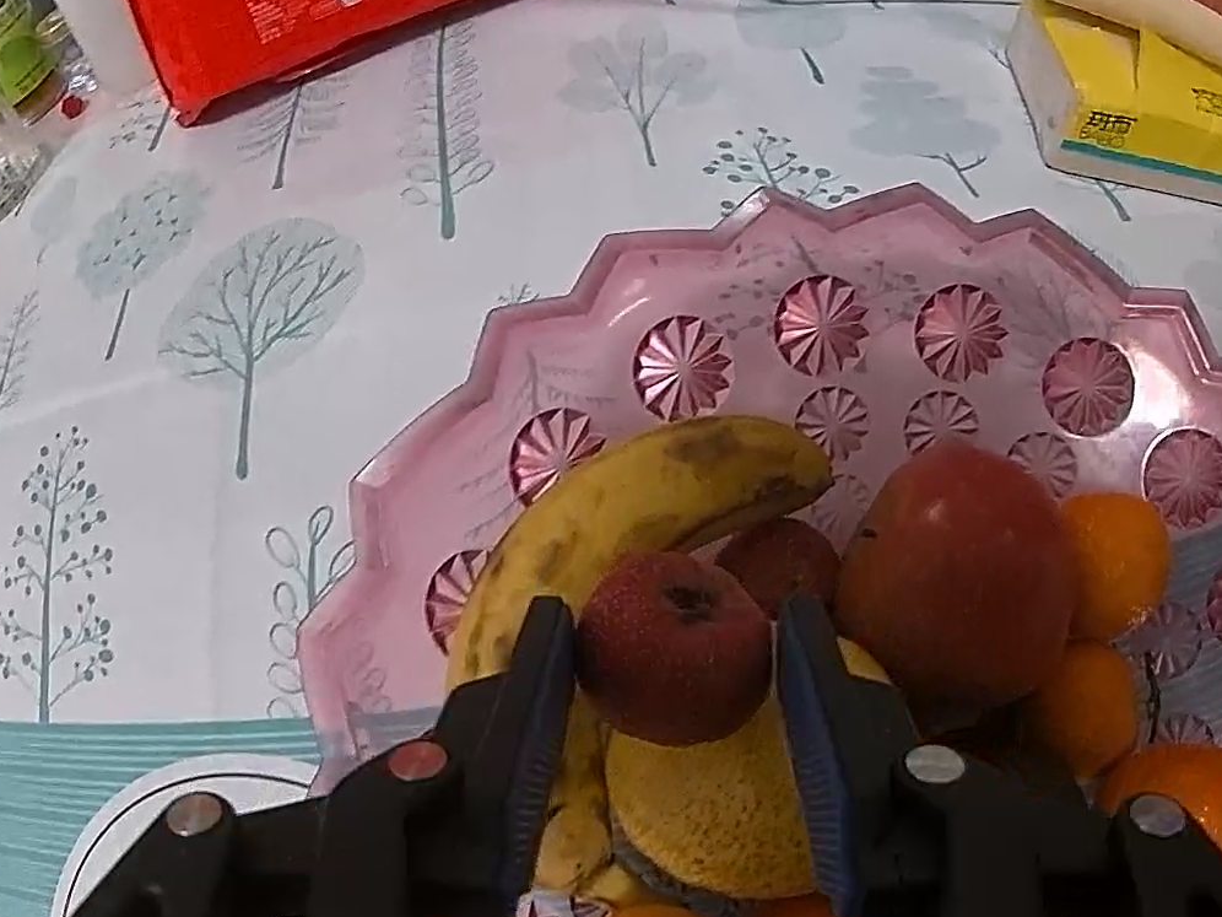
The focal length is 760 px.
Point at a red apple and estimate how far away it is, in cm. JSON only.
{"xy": [671, 637], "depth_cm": 11.2}
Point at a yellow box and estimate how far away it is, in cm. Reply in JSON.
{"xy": [1122, 106], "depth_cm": 26.5}
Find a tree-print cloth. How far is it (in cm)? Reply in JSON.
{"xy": [52, 510], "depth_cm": 23.6}
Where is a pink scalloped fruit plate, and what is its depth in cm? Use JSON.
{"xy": [890, 322], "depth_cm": 21.3}
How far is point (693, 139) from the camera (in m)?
0.315
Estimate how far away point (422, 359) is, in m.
0.264
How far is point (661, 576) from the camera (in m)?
0.121
